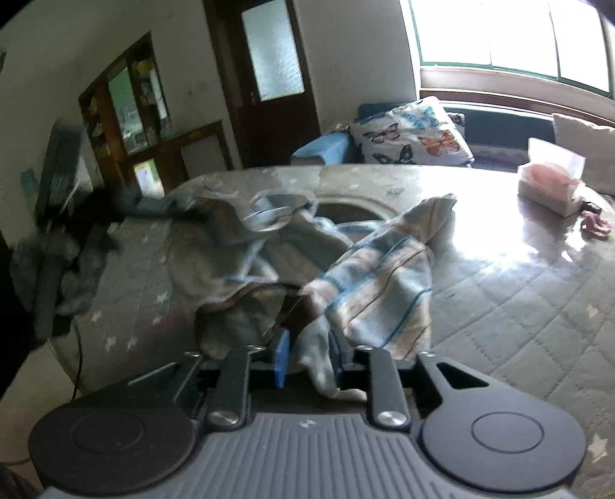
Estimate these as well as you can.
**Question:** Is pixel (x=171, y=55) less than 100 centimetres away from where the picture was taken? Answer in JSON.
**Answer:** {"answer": false}

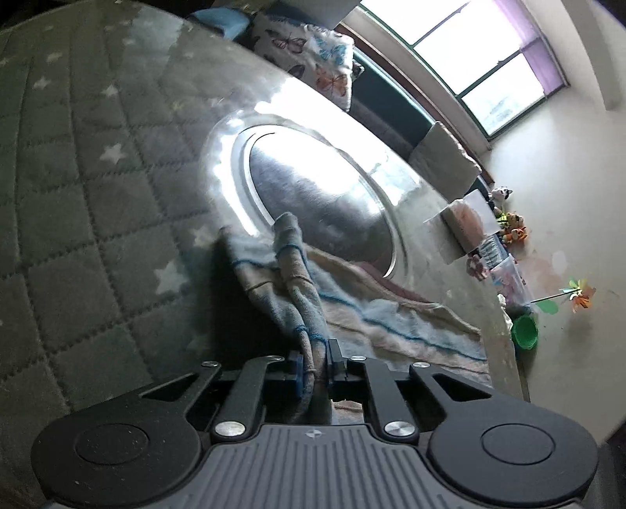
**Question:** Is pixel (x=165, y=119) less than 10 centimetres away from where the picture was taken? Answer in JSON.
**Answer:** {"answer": false}

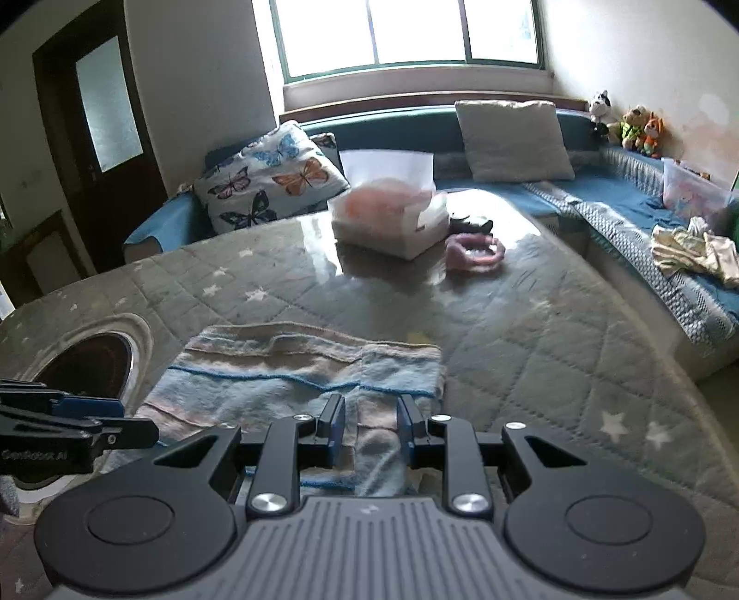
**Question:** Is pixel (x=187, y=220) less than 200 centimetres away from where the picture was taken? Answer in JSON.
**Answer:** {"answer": true}

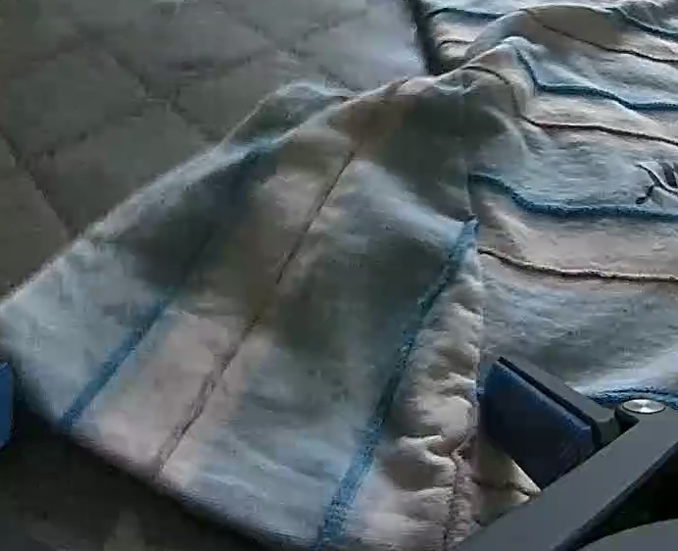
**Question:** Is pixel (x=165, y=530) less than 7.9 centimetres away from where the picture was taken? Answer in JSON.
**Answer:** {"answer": false}

